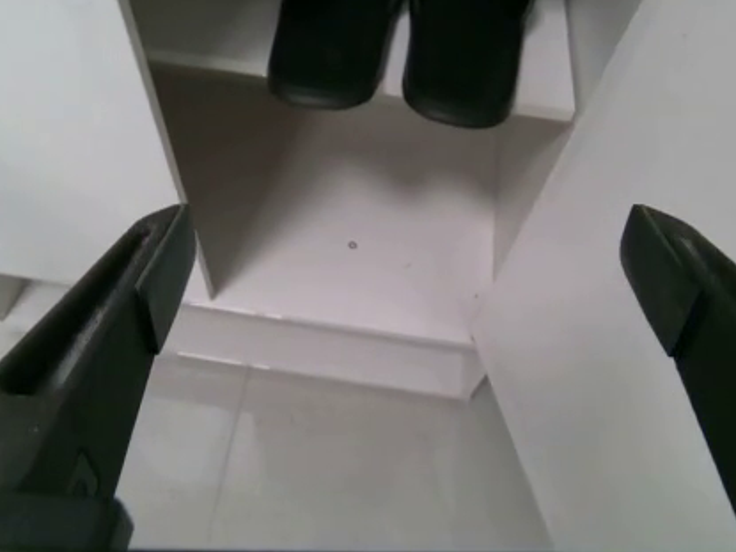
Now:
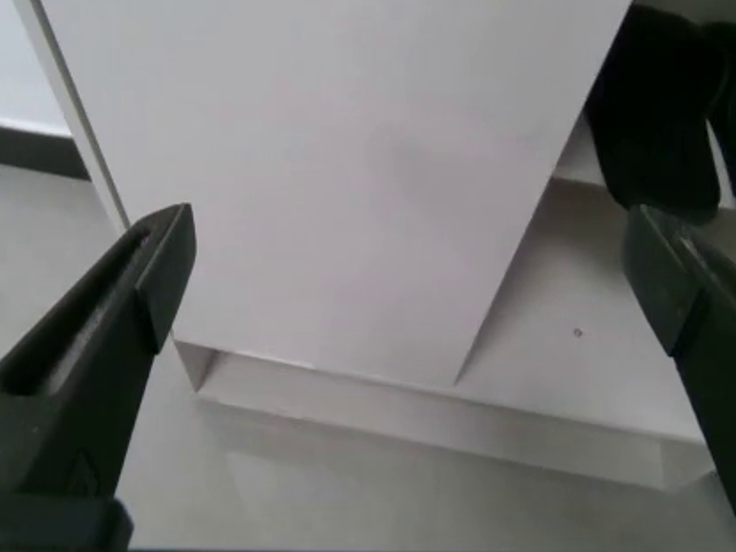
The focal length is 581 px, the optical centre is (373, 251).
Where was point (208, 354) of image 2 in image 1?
[16, 283]
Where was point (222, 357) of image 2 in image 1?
[33, 287]
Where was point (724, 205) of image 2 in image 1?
[388, 92]
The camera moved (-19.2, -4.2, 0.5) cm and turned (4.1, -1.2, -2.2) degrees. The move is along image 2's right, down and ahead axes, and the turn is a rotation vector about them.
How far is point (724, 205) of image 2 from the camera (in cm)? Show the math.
Same point in image 1: (388, 92)
Lens distortion: small
Corrected for the turn = (388, 92) rotated by (-4.1, 1.2, 2.2) degrees = (405, 137)
Disparity in x = 405 - 724 = -319 px
Pixels from centre = 405 - 373 = 32 px
Depth = (focal length * move right - pixels from centre * move ahead) / disparity = (581 * (-19.2) - 32 * 0.5) / (-319) = (-11155.2 - 16) / (-319) = -11171.2 / (-319) = 35.0 cm
